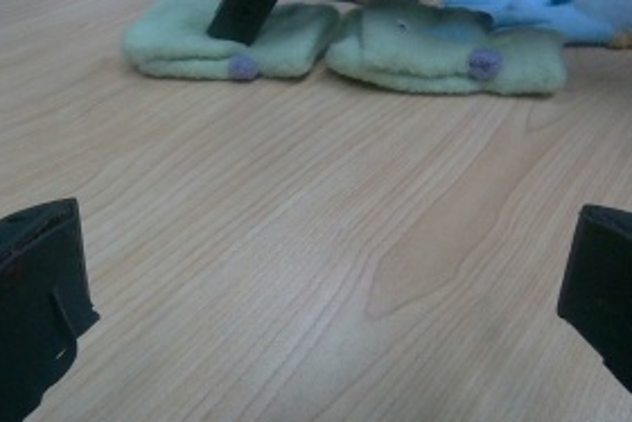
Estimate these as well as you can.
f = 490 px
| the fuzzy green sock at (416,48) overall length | 11.3cm |
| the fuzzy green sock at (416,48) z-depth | 23.7cm |
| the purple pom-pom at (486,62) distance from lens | 23.2cm |
